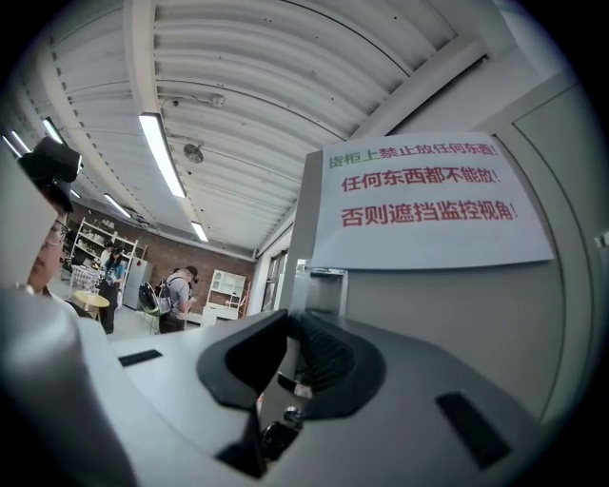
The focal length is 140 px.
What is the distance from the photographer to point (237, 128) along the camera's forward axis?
105.6 centimetres

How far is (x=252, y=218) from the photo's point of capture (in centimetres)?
267.5

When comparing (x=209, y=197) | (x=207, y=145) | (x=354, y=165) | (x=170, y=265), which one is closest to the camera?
(x=354, y=165)

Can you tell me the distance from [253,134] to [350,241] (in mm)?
1487

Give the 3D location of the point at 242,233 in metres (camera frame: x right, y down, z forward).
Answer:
(-1.454, -0.231, 3.500)

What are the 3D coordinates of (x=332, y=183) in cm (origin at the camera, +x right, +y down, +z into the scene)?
(3.3, -6.0, 13.7)

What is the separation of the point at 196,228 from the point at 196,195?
0.848 m

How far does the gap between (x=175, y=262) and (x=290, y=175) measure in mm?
4463

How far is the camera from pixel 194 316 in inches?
140.29

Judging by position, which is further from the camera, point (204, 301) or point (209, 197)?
point (204, 301)

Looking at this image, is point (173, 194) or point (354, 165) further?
point (173, 194)

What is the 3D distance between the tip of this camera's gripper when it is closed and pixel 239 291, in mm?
4878

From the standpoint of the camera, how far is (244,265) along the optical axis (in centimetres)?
458.2

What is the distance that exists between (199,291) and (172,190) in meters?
3.553

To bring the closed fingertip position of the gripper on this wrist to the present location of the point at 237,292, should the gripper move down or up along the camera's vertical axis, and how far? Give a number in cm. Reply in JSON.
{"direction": "down", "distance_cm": 154.6}

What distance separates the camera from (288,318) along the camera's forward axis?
4.23 inches

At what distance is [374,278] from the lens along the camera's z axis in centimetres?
10.8

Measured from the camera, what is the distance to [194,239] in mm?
3816

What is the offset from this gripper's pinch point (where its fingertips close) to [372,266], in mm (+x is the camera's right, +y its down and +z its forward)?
(66, -33, 2)

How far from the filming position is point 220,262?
13.999 feet

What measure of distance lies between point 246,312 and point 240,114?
463.2cm

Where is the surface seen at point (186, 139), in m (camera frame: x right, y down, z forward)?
(-1.008, -0.918, 0.913)

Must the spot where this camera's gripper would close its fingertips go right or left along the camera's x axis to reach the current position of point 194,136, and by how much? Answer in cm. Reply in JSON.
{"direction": "left", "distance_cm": 107.9}

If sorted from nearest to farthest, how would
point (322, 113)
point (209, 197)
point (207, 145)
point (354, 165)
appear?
1. point (354, 165)
2. point (322, 113)
3. point (207, 145)
4. point (209, 197)

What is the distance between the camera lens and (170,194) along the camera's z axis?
2089 mm

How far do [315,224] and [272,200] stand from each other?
6.832 ft

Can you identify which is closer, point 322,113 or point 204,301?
point 322,113
